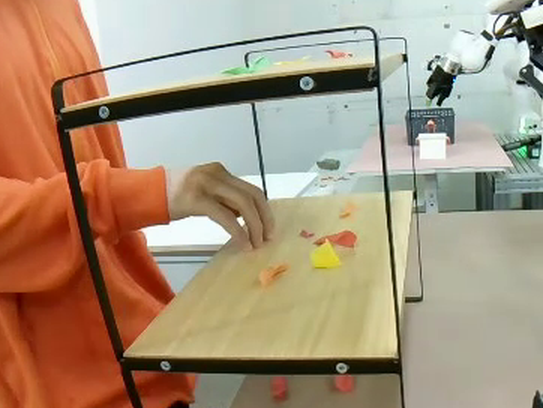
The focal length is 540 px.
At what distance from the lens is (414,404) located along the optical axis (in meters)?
0.512

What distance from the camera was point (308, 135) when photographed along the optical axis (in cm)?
359.6

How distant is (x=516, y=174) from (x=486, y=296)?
4.382 ft

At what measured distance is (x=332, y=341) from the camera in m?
0.353

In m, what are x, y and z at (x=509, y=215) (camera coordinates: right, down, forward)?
(0.469, 0.017, 1.006)

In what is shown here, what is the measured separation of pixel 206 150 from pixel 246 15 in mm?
1390

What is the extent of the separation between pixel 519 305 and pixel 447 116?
159.1 centimetres

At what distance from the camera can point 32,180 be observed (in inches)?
21.11

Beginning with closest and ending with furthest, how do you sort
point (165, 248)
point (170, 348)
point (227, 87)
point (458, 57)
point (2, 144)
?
point (227, 87)
point (170, 348)
point (2, 144)
point (165, 248)
point (458, 57)

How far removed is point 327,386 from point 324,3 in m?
3.274

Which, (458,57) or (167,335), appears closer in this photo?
(167,335)

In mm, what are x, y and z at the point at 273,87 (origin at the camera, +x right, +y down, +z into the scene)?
(0, -63, 291)

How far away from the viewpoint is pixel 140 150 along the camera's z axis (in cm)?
213.1

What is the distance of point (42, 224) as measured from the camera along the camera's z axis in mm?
449

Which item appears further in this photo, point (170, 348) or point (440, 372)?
point (440, 372)

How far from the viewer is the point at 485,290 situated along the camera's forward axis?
0.727m

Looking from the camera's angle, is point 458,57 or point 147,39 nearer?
point 458,57

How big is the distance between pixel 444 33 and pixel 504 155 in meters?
1.666

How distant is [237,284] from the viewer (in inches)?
18.52

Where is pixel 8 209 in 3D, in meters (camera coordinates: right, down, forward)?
(-0.230, 0.001, 0.439)

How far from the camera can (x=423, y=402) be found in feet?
1.672

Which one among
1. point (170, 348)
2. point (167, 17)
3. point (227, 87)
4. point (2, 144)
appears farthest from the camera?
point (167, 17)

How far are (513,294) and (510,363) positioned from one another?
0.587 ft
